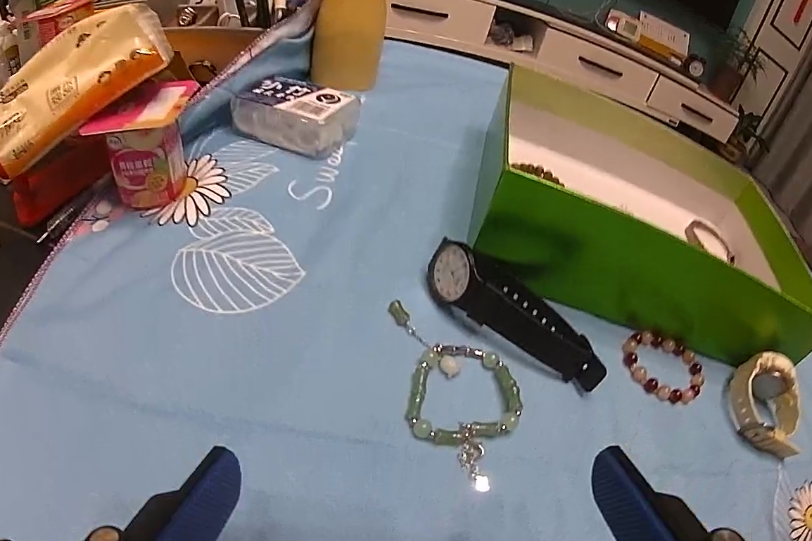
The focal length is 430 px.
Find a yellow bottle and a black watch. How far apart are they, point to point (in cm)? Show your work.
Yellow bottle: pixel (350, 30), depth ≈ 32.6 cm
Black watch: pixel (467, 281), depth ≈ 21.1 cm
Offset in the image plane ≈ 26.2 cm
Depth offset = 32.6 − 21.1 = 11.5 cm
Straight-line distance = √(offset in the image plane² + depth offset²) = √(26.2² + 11.5²) = 28.6 cm
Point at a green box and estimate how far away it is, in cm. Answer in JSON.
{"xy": [588, 255], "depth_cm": 21.7}
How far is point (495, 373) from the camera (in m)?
0.210
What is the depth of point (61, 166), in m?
0.213
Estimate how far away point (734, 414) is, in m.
0.228
